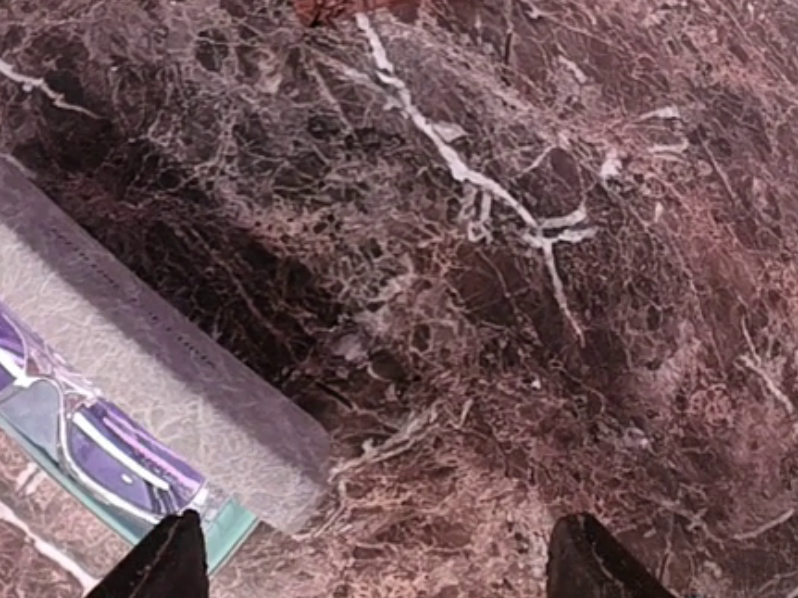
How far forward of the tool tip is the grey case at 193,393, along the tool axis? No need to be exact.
6 centimetres.
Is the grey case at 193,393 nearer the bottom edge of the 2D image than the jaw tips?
No.
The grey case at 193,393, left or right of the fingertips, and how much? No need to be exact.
Left: 5 centimetres.
